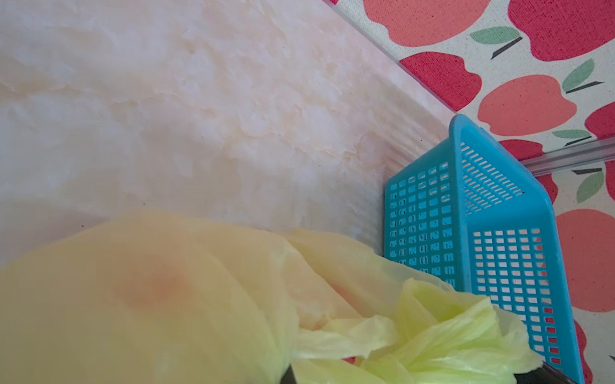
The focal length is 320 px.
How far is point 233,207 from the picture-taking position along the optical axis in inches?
10.31

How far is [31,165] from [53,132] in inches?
0.93

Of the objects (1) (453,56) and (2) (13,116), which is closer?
(2) (13,116)

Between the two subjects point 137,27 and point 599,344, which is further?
point 599,344

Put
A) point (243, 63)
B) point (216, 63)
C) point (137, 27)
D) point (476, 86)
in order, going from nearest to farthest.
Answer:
point (137, 27) < point (216, 63) < point (243, 63) < point (476, 86)

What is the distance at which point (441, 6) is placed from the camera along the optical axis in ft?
1.513

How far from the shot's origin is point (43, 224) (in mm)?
172

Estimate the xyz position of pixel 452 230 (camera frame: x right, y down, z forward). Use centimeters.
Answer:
(12.5, 3.2, 29.9)

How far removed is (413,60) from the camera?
21.57 inches

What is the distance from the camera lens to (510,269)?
472mm

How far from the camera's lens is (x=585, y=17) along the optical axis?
47.7cm

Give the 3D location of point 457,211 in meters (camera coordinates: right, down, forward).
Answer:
(0.128, 0.015, 0.294)

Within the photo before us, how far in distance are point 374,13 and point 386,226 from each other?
29.3cm

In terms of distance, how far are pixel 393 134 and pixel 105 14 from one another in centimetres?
35.7

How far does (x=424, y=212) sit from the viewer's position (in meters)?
0.337

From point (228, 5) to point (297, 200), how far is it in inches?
7.44

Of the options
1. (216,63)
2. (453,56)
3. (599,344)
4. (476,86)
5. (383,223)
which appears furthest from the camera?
(599,344)

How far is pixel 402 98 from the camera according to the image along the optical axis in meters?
0.489

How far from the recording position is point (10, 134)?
168 millimetres

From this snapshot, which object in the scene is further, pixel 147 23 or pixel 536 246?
pixel 536 246

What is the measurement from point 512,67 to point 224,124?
20.22 inches

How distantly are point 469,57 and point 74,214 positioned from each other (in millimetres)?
580

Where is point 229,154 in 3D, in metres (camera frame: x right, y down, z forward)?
(-0.069, -0.030, 0.268)
